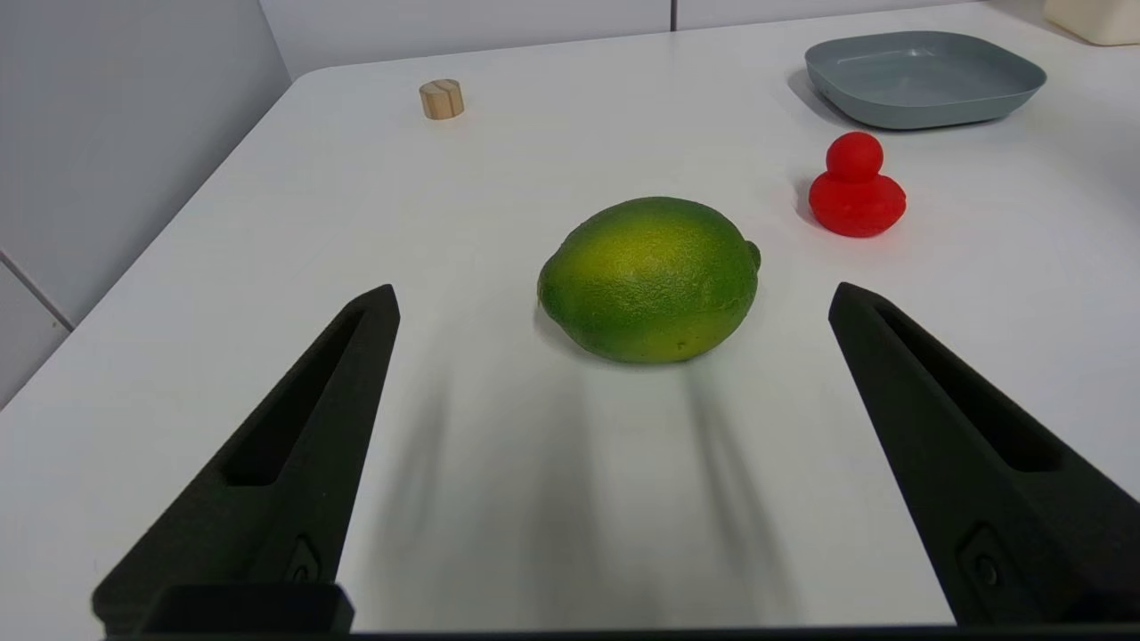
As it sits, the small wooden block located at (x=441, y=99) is two centimetres tall.
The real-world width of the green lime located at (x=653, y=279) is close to seven centimetres.
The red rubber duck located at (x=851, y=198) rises four centimetres from the table.
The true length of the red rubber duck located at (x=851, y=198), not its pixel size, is five centimetres.
